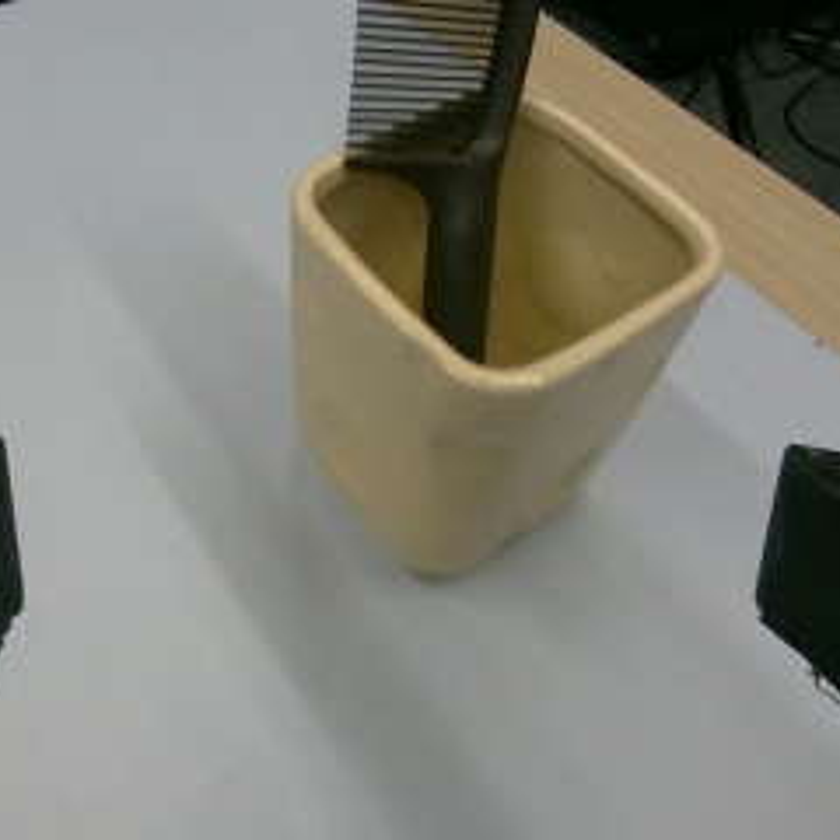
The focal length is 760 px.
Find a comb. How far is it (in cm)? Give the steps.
Position in the image: (456, 159)
Endpoints: (346, 164), (499, 179)
Size in pixels = sqrt((499 - 346)**2 + (179 - 164)**2) = 154 px
Actual size ~ 4.0 cm
Distance = focal length * actual size / size in pixels = 760 * 4.0 / 154 = 19.7 cm
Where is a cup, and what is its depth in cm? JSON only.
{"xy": [491, 383], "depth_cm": 14.9}
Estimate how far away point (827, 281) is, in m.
0.339
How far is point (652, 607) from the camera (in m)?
0.237
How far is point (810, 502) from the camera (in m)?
0.081
